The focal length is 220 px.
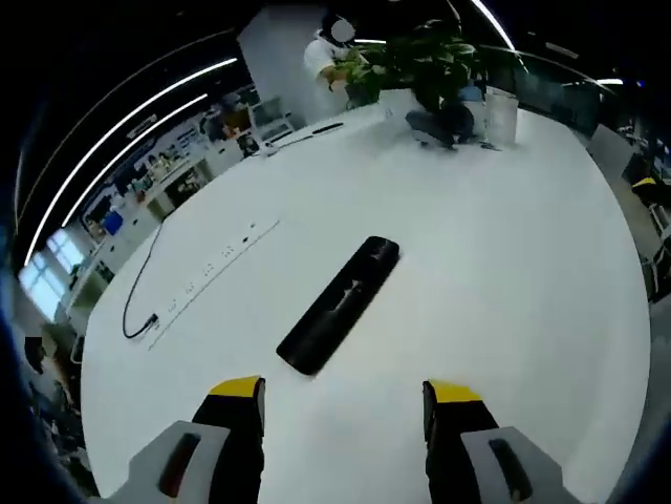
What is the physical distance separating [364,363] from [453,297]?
9.8 cm

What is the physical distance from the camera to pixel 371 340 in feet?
0.58

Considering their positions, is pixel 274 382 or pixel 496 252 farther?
pixel 496 252

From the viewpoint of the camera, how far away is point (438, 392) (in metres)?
0.08

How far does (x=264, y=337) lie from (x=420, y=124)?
44.9cm

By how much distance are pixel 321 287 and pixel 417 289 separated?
96mm

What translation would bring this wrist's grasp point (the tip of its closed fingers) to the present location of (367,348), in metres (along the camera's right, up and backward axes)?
(0.020, -0.015, -0.048)

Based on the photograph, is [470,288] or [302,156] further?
[302,156]

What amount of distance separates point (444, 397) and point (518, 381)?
0.341 feet

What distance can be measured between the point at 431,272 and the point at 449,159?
28.8cm

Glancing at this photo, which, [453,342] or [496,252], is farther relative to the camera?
[496,252]

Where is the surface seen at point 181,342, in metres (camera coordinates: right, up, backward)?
(-0.208, -0.095, -0.213)

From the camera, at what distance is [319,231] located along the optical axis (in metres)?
0.29

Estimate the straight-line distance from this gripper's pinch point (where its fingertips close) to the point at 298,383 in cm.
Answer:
7.0

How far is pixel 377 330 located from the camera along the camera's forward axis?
0.593 feet

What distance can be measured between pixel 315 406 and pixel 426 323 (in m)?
0.11

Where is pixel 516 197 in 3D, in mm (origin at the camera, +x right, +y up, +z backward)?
(258, 106, -251)

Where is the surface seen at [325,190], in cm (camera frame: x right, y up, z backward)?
(-3.5, 13.1, -36.0)

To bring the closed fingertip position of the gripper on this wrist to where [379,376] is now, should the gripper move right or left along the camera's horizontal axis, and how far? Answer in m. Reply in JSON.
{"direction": "right", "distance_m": 0.028}

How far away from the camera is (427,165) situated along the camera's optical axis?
35.4 centimetres

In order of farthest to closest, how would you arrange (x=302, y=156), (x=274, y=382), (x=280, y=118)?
(x=280, y=118) > (x=302, y=156) > (x=274, y=382)

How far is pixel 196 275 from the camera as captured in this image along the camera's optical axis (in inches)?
11.63

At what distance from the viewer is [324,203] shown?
332 millimetres

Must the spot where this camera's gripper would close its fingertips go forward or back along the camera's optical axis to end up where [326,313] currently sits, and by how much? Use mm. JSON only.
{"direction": "forward", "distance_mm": 64}

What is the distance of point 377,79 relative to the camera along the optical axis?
0.37 meters

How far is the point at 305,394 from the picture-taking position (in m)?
0.15

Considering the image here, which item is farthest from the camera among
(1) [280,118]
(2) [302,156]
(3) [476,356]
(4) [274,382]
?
(1) [280,118]
